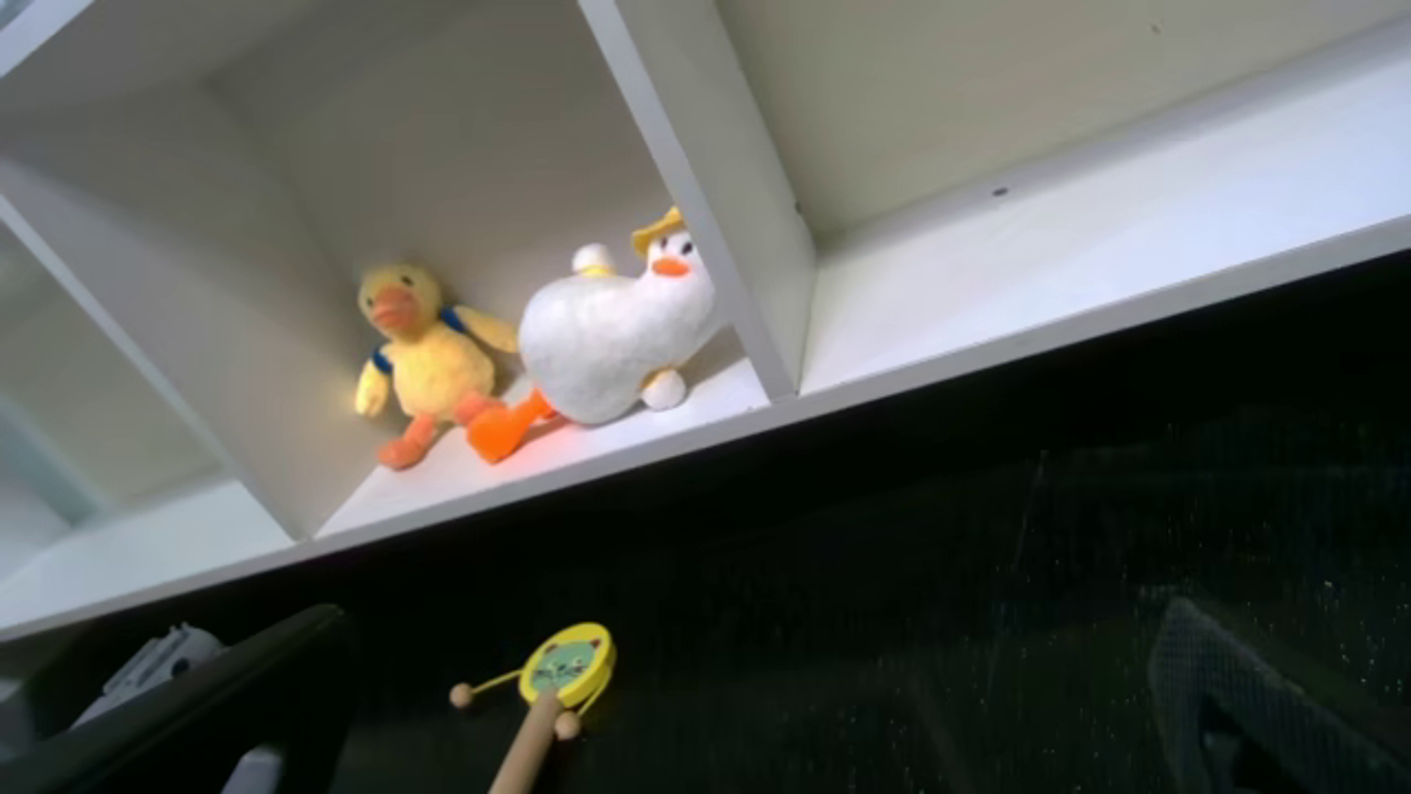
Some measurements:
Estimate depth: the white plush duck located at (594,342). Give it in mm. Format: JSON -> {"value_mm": 350}
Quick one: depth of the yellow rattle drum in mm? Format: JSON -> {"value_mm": 350}
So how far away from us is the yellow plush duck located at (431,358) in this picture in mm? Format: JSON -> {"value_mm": 468}
